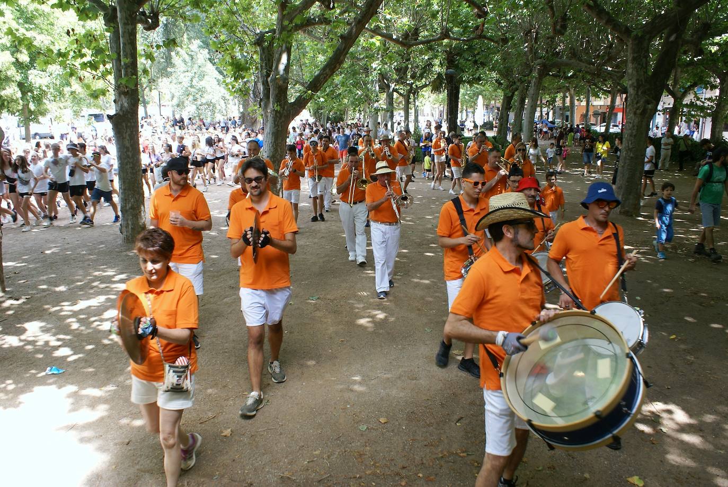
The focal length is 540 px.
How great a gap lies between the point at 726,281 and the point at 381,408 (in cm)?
668

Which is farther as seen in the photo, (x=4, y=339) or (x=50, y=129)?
(x=50, y=129)

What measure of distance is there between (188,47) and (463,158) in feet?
152

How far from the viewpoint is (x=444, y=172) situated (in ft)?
75.6

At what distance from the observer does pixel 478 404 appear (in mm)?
4957

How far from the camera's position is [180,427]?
14.4ft

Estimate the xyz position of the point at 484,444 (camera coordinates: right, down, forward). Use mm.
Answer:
(972, 1627, 4352)

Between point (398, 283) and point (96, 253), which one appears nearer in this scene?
point (398, 283)

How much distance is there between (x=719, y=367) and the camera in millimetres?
5617

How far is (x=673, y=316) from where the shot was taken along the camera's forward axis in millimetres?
7074

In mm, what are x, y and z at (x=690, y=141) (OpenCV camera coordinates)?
(16987, -5318, 27938)

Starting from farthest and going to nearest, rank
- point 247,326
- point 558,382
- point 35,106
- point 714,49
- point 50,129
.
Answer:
point 50,129 → point 35,106 → point 714,49 → point 247,326 → point 558,382

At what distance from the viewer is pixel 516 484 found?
3.85m

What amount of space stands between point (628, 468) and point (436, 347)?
2.51 m

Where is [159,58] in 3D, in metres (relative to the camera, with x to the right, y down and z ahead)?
(-22.11, -19.96, 58.00)

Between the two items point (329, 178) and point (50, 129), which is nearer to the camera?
point (329, 178)

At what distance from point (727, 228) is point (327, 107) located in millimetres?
28227

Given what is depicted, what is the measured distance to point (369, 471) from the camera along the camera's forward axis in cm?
403

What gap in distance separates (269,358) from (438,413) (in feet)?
6.73

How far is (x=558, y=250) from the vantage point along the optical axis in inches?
183

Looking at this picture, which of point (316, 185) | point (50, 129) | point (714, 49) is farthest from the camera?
point (50, 129)

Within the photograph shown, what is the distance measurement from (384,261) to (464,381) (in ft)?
8.73

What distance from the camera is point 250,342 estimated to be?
190 inches
